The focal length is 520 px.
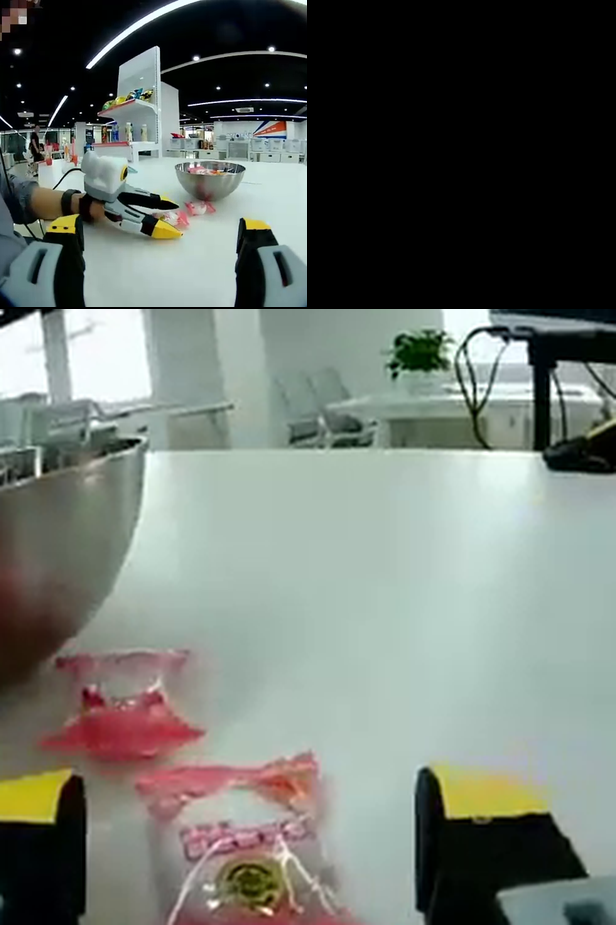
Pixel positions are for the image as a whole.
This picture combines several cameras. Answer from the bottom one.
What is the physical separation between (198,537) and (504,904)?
1.156ft

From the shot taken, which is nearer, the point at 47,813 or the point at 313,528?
the point at 47,813

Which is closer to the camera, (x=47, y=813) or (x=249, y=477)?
(x=47, y=813)

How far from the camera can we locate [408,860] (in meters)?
0.118

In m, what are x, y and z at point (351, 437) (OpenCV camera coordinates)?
(0.219, -0.836, 2.336)

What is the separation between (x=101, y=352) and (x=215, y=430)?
7.618 feet

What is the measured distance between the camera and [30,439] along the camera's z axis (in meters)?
2.195

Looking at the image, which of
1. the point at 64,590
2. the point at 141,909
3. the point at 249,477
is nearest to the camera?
the point at 141,909

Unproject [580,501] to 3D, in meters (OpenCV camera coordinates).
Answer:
(0.233, -0.087, 0.388)

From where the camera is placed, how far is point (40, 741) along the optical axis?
162mm

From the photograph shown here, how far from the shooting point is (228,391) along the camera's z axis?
12.803ft

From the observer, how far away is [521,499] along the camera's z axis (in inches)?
16.19

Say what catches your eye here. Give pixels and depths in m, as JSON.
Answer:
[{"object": "white table", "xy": [504, 646], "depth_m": 0.207}]

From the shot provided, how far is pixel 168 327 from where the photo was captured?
3833mm

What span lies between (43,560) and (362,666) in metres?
0.124

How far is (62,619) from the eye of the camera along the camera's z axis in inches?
6.67

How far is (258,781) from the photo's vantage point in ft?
0.417

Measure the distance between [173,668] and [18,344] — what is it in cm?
652.5
